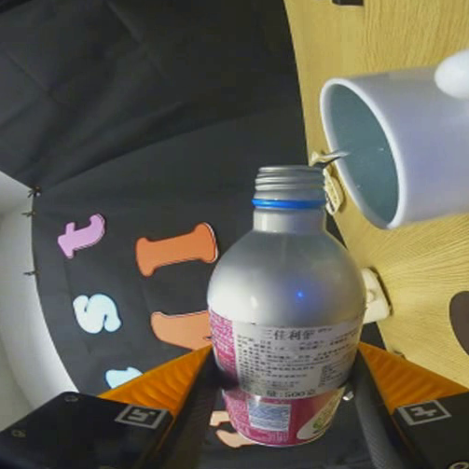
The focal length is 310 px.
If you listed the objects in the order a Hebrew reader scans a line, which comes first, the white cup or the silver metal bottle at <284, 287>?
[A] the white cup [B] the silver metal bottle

A

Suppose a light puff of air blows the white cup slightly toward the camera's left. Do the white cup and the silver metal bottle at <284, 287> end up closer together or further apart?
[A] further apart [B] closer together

B

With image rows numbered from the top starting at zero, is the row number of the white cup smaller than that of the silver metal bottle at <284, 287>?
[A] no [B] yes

B

